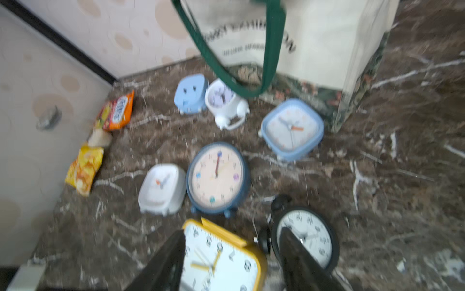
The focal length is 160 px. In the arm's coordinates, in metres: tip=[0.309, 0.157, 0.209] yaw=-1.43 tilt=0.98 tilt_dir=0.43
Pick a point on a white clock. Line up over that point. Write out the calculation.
White clock: pixel (162, 193)
Going straight down, the gripper lands at: (280, 233)
Offset right in the picture ≈ -0.225 m
Offset up in the picture ≈ 0.066 m
Picture right, in the arm's axes = (cos(yaw), sin(yaw)) = (cos(-1.43), sin(-1.43)) = (0.140, -0.990)
Picture up, in the arm's axes = (-sin(yaw), cos(yaw)) = (0.990, 0.140)
Move = offset right · picture right + offset up · picture up = -0.225 · (0.140, -0.990) + 0.066 · (0.990, 0.140) = (0.034, 0.232) m
Goal = tip + move = (0.309, 0.157) + (0.034, 0.232) = (0.343, 0.389) m
Distance to move = √(0.034² + 0.232²) = 0.234 m
Lined up before the move (within 0.02 m)? 0.234 ≥ 0.02, so no
